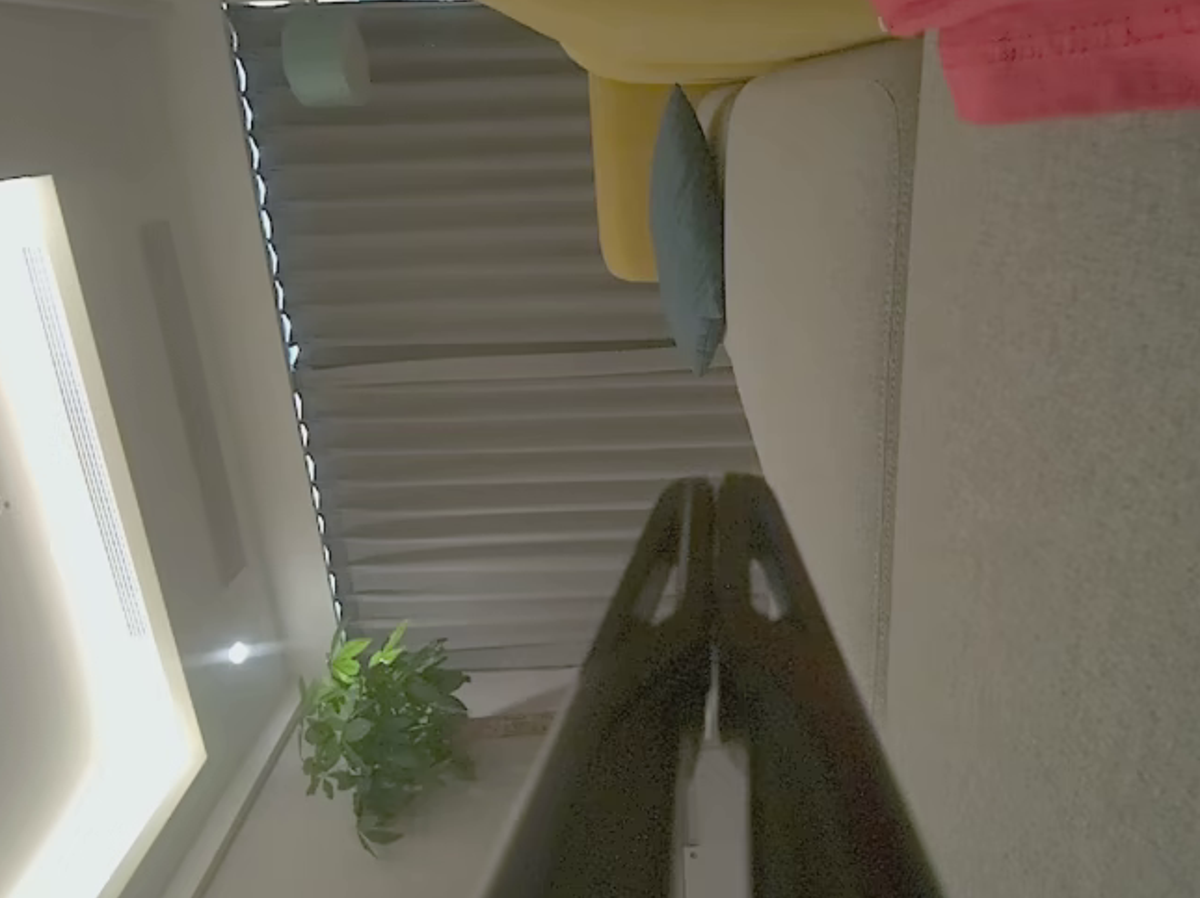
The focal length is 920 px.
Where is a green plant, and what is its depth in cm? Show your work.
Position in the image: (378, 729)
Edge pixels: (307, 789), (447, 666)
Span in the image = sqrt((447 - 307)^2 + (789 - 666)^2) = 186 px
True span ≈ 75.2 cm
Distance from the camera = focal length * true span / span in the image = 920 * 75.2 / 186 = 372.0 cm
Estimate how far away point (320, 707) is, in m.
3.63
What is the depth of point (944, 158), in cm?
35.8
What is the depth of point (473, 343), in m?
3.96
